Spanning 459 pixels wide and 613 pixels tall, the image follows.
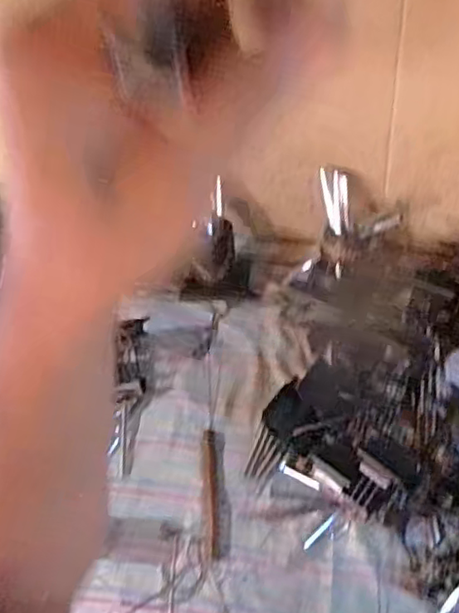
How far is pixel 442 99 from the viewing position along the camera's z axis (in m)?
0.912

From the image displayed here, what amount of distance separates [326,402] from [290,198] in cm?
38.3

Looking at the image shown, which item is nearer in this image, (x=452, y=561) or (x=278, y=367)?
(x=452, y=561)

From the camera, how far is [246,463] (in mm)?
998

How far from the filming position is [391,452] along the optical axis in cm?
94.7

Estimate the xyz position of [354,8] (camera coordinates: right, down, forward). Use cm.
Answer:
(15.8, -37.1, 82.9)

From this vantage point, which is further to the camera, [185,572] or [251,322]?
[251,322]

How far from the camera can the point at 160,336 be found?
115.2 cm

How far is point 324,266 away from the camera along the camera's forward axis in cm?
109.7

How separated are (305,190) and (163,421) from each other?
0.468 m

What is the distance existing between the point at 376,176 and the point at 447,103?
0.166 m

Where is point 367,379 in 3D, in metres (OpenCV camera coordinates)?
(0.217, 0.114, 0.978)

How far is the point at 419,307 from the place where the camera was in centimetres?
106.3

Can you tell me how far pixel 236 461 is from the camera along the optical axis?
100.2 centimetres

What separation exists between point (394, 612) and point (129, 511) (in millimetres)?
431

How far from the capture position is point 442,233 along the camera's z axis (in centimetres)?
110.8

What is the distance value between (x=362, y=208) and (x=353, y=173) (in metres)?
0.065

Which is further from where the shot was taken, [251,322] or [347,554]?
[251,322]

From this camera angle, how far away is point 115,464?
1054 mm

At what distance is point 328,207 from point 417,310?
0.759 ft

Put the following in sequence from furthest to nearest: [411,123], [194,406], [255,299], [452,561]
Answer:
[255,299] → [194,406] → [411,123] → [452,561]

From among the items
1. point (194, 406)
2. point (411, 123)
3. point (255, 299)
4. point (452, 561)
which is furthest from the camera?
point (255, 299)

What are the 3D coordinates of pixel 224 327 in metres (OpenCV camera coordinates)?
(-0.008, 0.040, 1.168)
